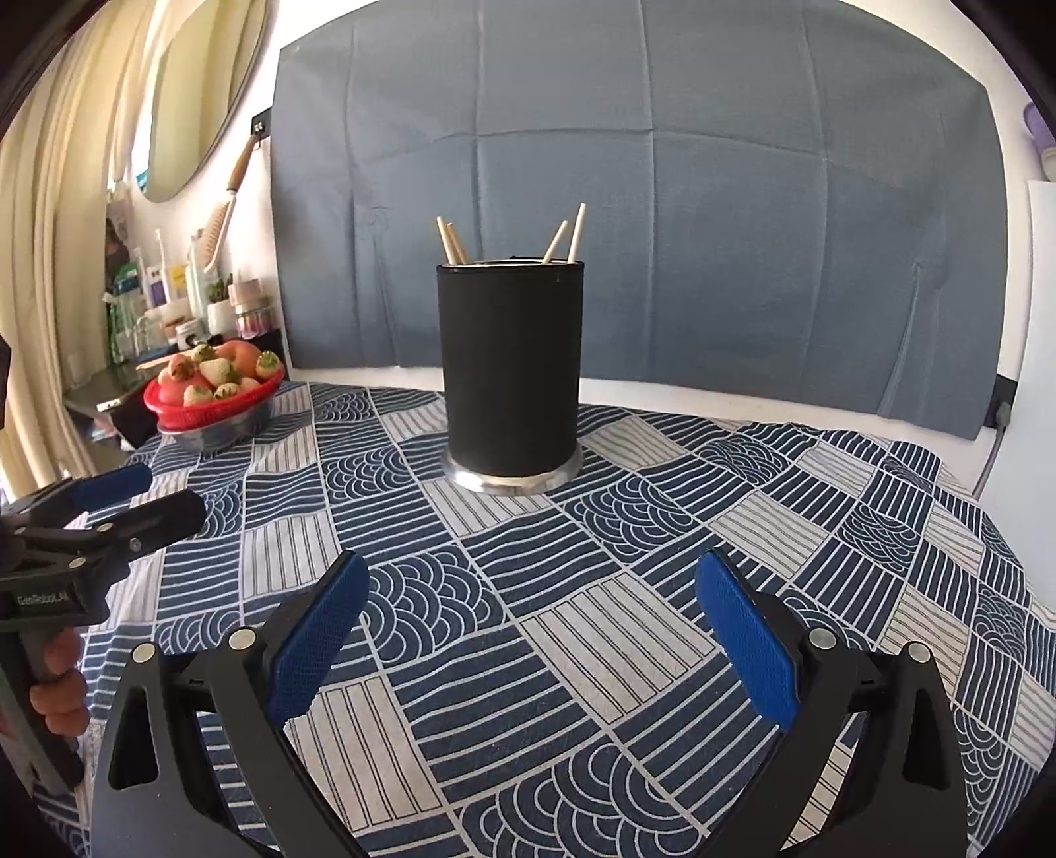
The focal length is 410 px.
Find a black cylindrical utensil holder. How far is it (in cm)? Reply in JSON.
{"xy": [511, 320], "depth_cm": 24.5}
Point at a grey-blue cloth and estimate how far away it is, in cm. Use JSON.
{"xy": [790, 177], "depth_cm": 30.9}
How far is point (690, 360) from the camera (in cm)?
44.6
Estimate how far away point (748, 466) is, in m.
0.324
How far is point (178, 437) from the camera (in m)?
0.308
